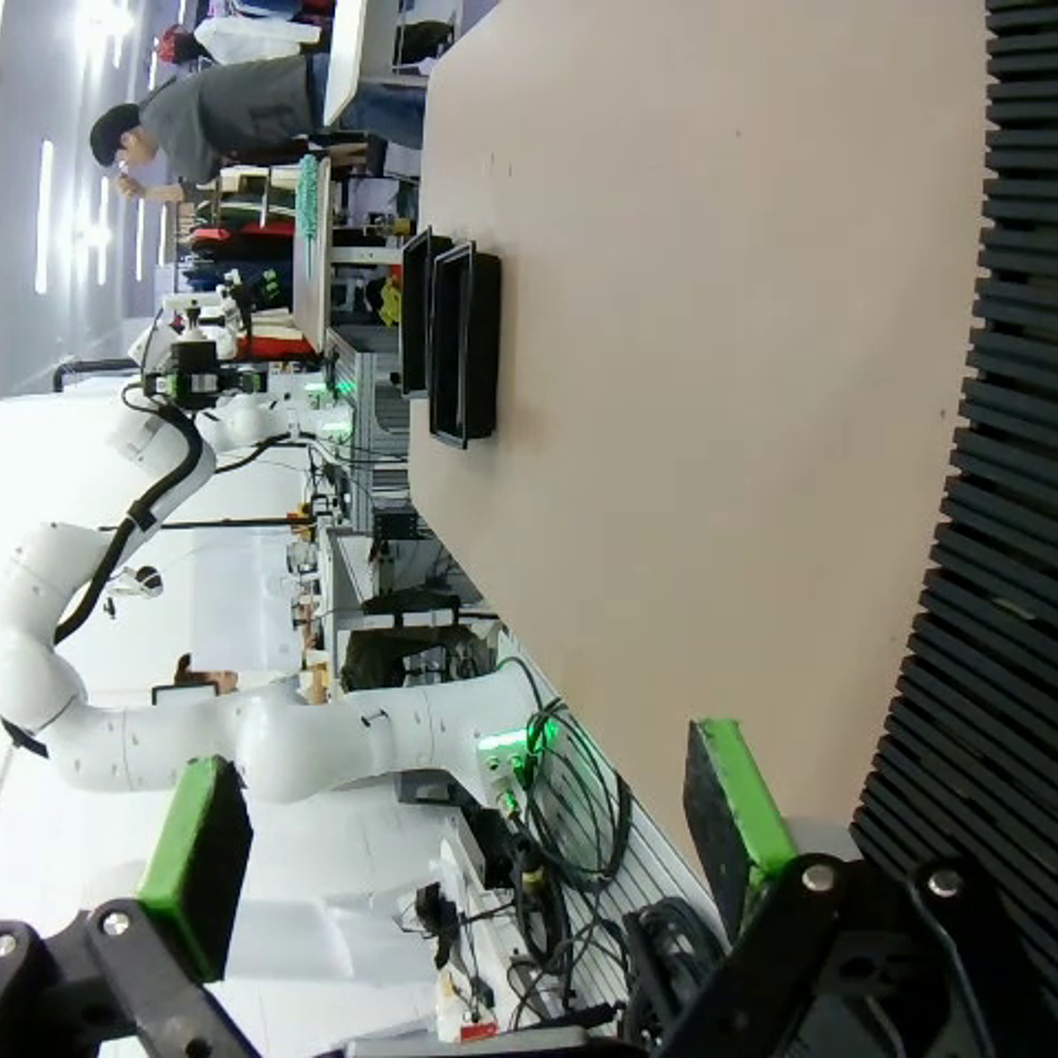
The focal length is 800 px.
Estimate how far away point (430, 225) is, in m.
0.942
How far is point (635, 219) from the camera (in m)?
0.454
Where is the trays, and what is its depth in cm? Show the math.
Pixel: (466, 344)
Opposite edges: (458, 443), (467, 248)
Size in the image = √((467 - 458)² + (443 - 248)²) = 195 px
True size ≈ 18.5 cm
Depth = focal length × true size / size in the image = 800 × 18.5 / 195 = 75.9 cm
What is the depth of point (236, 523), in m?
2.859
